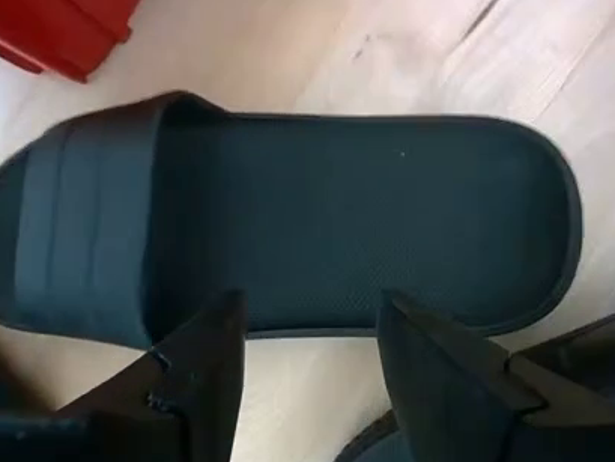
From the viewpoint of this photo, the point at <528, 116> is 0.21 m away.
The point at <41, 279> lies at roughly 0.18 m from the camera.
Seen from the camera, of the point at <481, 340> and the point at <545, 193> the further one is the point at <545, 193>.
The point at <357, 60> appears at a camera distance of 0.23 m.
From the viewpoint of this photo, the point at <112, 176> is 0.17 m away.
The point at <352, 258> sits 0.19 m from the camera.
